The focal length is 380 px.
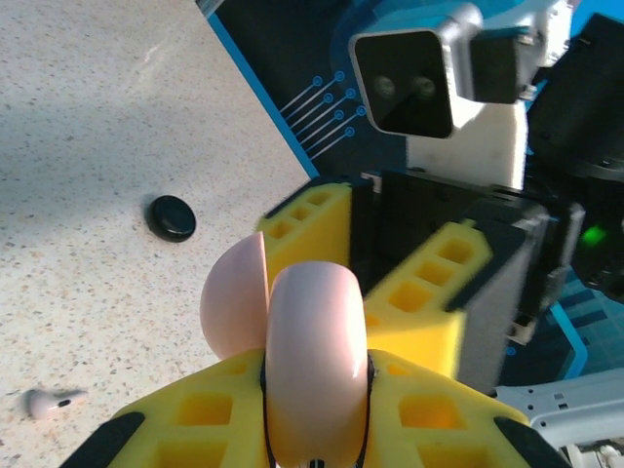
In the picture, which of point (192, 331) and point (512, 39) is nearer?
point (512, 39)

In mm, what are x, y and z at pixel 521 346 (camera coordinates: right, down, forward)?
(401, 217, 721)

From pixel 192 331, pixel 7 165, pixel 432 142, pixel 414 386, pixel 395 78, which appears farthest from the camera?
pixel 192 331

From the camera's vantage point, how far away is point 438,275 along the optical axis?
0.115m

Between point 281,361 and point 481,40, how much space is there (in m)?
0.116

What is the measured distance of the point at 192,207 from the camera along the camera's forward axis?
1.371ft

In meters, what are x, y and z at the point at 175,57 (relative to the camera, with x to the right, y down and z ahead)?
(-0.193, -0.250, 0.534)

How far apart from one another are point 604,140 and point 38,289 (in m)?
0.344

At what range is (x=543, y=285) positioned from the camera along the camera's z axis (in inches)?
5.37

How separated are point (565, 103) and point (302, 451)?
0.188m

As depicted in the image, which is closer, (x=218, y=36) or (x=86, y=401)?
(x=86, y=401)

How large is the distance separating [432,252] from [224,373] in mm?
74

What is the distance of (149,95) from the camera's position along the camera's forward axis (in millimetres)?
450

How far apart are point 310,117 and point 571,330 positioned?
619 millimetres

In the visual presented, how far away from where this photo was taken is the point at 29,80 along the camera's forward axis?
33.2 cm

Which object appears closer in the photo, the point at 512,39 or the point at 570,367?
the point at 512,39

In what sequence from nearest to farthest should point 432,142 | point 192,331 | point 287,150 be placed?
point 432,142, point 192,331, point 287,150

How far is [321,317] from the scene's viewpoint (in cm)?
7.0

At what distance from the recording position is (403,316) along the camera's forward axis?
103 millimetres

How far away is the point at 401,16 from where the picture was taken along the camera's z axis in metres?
0.141

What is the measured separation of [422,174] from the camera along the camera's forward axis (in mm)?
169

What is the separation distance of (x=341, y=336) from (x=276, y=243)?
0.081 m

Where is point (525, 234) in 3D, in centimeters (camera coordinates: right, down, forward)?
(6.5, 0.0, 11.4)
